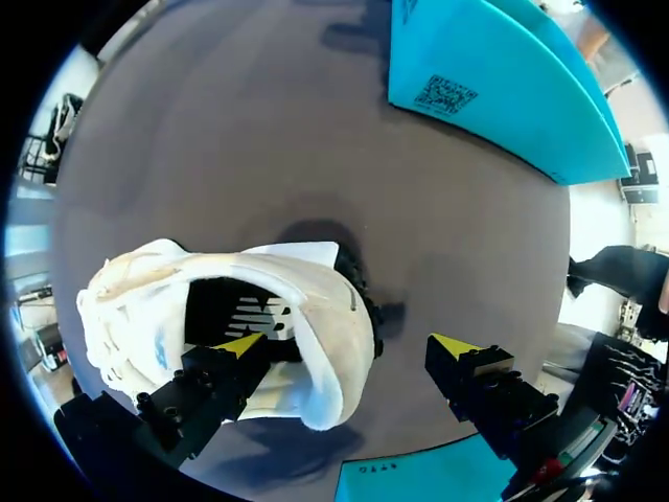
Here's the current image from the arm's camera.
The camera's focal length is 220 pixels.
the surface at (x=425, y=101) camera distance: 5.8 in
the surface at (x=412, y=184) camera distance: 6.9 in
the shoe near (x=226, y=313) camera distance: 4.9 in
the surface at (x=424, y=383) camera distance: 7.6 in
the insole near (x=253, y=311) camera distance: 5.0 in
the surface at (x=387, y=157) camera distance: 6.8 in
